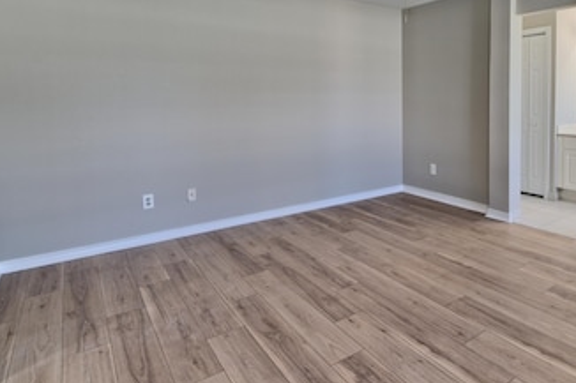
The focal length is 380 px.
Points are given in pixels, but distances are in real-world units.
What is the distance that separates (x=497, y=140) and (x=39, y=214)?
397cm

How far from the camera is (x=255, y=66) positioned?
4.00 m

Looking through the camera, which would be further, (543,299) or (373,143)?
(373,143)

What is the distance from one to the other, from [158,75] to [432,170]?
124 inches

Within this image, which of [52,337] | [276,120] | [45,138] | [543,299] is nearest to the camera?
[543,299]

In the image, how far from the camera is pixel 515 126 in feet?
11.2

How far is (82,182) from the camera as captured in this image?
3682mm

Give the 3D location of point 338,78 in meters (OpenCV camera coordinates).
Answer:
(0.63, -1.36, 4.41)

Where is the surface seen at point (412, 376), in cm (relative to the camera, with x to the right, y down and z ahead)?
(60, 83, 184)

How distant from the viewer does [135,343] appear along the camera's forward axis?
2.48 m

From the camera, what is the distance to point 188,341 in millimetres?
2408

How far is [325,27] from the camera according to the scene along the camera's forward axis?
420 cm

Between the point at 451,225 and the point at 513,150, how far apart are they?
991mm

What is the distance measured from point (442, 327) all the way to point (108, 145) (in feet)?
9.76

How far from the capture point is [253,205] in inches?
169

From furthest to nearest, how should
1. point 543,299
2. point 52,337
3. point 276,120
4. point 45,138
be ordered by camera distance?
point 276,120
point 45,138
point 52,337
point 543,299

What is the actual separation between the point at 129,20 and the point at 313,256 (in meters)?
2.50

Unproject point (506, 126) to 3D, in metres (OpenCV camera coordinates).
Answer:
(2.23, -0.65, 3.44)

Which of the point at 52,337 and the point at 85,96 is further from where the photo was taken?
the point at 85,96

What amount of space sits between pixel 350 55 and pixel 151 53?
2.08 metres

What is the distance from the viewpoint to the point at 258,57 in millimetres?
3990

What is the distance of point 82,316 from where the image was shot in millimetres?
2848

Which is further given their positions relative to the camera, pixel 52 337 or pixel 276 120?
pixel 276 120
